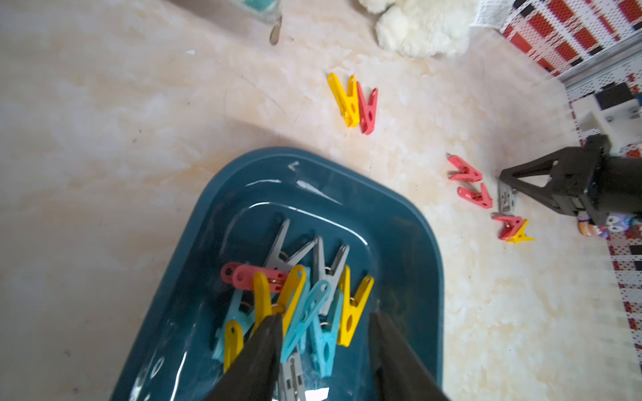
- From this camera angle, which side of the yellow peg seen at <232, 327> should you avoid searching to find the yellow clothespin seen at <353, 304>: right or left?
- left
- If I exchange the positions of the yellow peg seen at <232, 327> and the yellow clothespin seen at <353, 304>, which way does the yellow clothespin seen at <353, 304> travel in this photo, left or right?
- left
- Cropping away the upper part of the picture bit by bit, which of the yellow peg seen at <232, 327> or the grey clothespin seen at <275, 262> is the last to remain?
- the yellow peg
